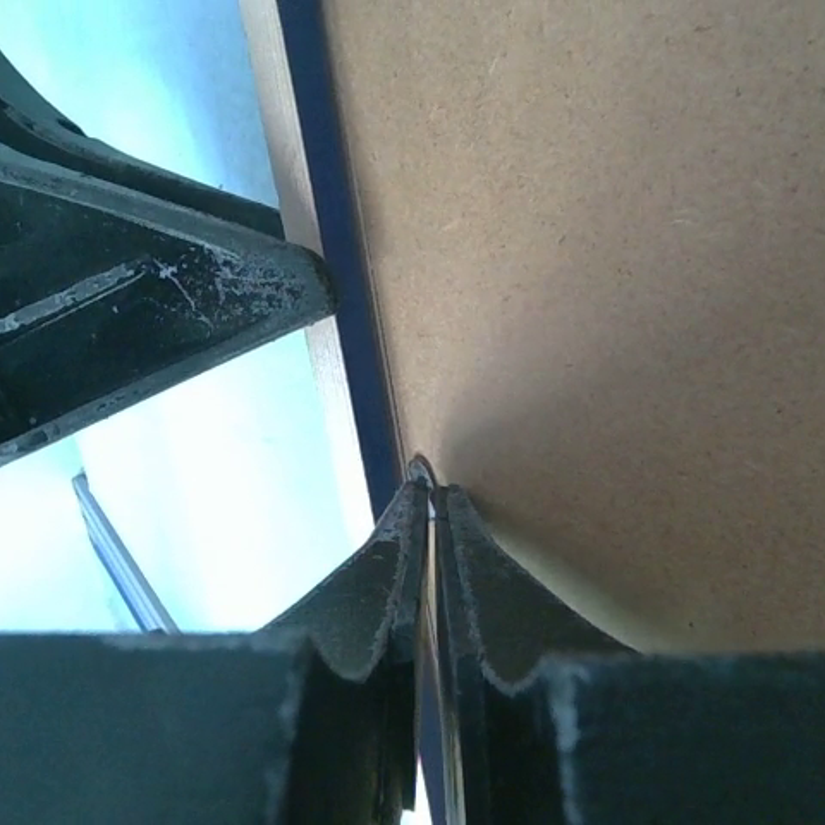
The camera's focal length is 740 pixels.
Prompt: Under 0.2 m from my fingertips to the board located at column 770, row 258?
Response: Yes.

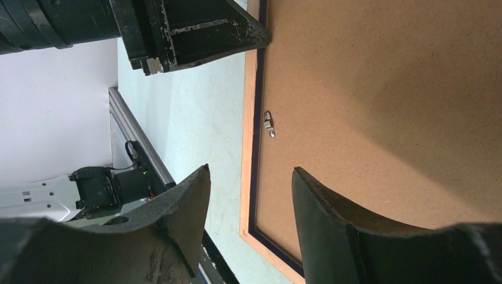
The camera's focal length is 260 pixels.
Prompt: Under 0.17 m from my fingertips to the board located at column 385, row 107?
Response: Yes.

